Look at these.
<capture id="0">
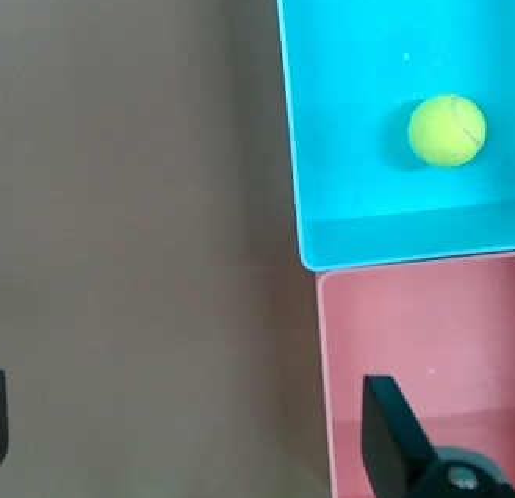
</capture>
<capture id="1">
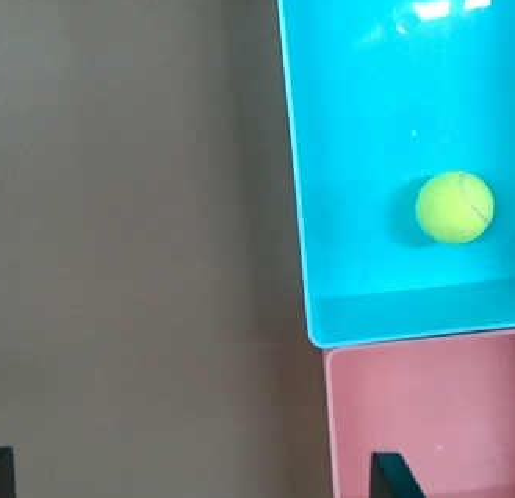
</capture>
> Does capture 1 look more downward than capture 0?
no
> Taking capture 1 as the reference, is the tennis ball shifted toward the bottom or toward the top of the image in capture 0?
toward the top
